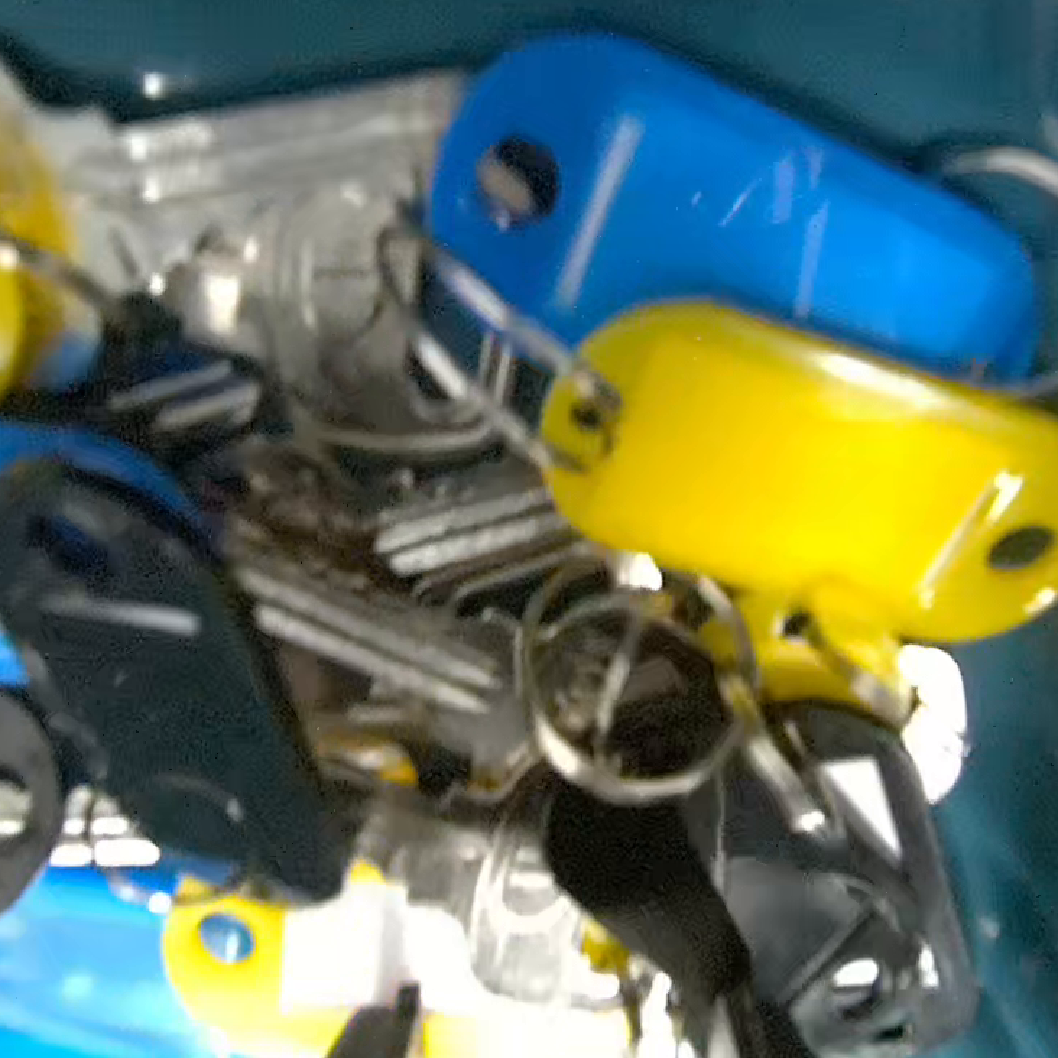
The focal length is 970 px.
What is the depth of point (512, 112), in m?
0.066
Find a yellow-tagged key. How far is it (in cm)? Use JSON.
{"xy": [866, 492], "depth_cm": 7.2}
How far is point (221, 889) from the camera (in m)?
0.085
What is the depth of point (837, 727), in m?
0.082
